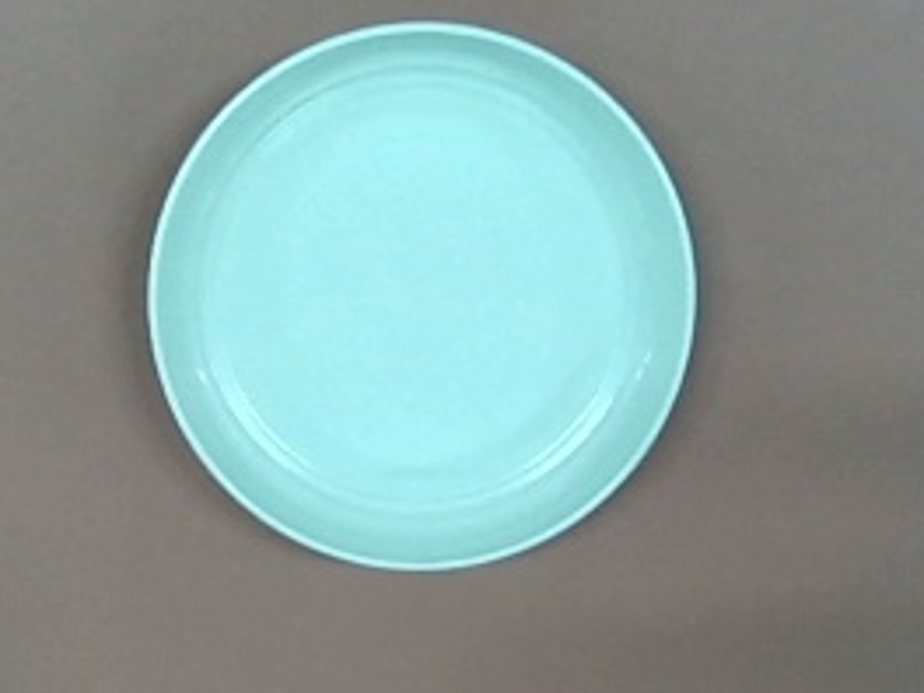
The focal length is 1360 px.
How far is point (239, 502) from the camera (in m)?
0.540
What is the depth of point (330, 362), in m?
0.518
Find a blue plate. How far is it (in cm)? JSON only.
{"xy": [425, 295], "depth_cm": 51.1}
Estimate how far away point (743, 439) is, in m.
0.534
